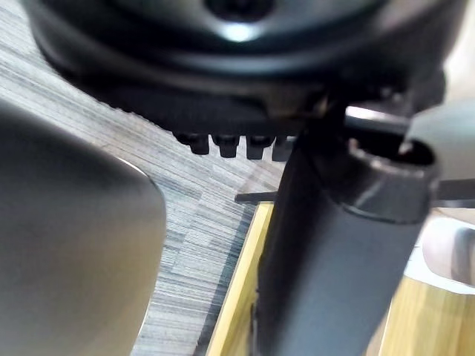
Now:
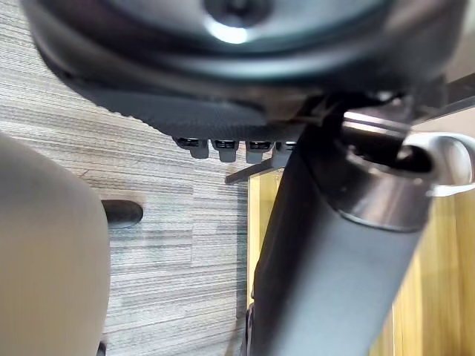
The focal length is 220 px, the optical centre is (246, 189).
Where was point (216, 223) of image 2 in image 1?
[211, 236]
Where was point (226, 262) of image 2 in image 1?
[207, 279]
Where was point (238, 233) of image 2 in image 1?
[229, 254]
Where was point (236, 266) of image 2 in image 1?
[216, 287]
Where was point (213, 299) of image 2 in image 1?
[180, 314]
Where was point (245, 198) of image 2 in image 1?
[248, 221]
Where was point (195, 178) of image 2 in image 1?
[207, 186]
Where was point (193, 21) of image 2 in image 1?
moved
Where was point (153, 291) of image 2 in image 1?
hidden
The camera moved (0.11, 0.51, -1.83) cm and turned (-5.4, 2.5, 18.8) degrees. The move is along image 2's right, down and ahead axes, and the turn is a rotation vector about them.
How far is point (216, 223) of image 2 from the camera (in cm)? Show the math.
In image 1: (211, 236)
Lens distortion: small
Without the rotation = (211, 236) rotated by (5.4, -2.5, -18.8) degrees = (215, 225)
Parallax in y = 225 − 223 = 2 px, too small to triangulate
Depth ≈ 65.0 cm
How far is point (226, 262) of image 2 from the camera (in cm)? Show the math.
In image 1: (207, 279)
Lens distortion: small
Without the rotation = (207, 279) rotated by (5.4, -2.5, -18.8) degrees = (226, 265)
Parallax in y = 265 − 262 = 3 px, too small to triangulate
Depth ≈ 65.9 cm
